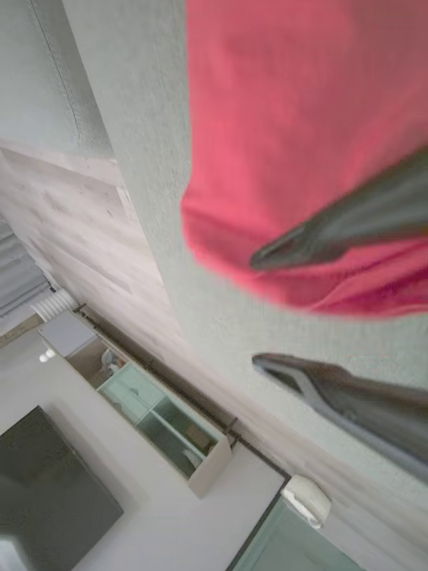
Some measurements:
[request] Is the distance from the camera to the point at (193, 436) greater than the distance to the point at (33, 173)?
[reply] yes
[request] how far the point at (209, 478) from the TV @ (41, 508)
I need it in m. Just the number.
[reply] 1.12
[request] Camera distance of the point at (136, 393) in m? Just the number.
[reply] 2.10
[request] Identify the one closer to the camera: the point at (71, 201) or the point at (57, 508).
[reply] point at (71, 201)
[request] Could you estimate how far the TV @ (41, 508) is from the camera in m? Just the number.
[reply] 1.84
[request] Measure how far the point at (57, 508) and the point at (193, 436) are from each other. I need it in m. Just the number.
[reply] 0.98
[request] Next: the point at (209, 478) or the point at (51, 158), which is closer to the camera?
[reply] point at (51, 158)
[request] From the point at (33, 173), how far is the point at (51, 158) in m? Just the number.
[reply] 0.38
